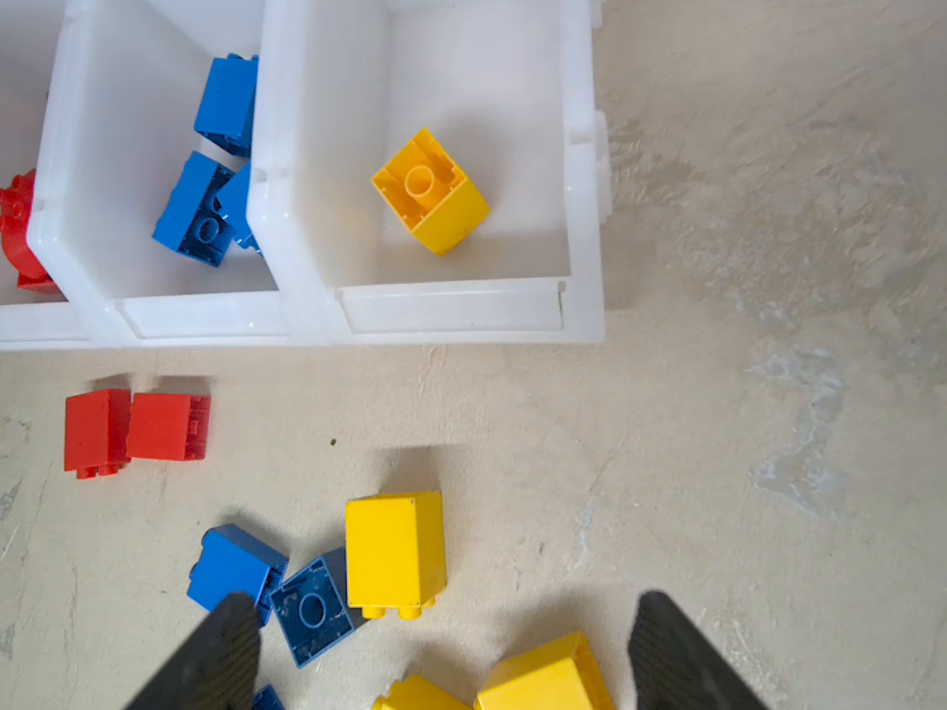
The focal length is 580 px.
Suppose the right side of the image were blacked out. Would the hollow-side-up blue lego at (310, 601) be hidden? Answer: No
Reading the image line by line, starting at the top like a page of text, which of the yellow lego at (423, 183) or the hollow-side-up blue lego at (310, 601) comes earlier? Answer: The yellow lego
